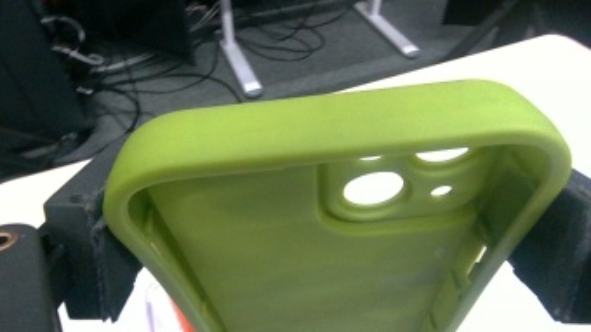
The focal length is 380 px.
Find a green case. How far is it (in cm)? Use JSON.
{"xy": [254, 212], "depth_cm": 7.6}
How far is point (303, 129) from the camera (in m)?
0.060
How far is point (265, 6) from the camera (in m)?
2.011
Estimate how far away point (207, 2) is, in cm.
190.8
